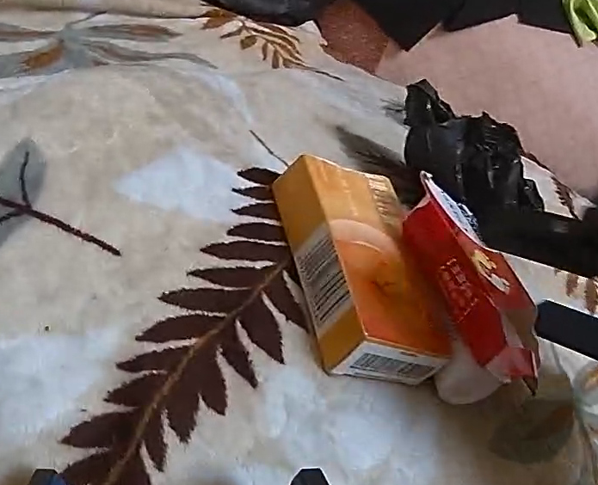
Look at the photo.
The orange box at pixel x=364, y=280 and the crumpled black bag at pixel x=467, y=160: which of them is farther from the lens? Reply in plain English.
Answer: Of the orange box at pixel x=364, y=280 and the crumpled black bag at pixel x=467, y=160, the more distant from the viewpoint is the crumpled black bag.
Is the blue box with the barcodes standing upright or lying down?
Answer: The box with the barcodes is orange, not blue, and it is lying down.
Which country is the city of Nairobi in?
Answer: Kenya
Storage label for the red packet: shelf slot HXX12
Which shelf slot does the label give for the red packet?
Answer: HXX12
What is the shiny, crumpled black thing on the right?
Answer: A plastic bag
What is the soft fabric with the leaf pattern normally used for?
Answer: Keeping warm in bed
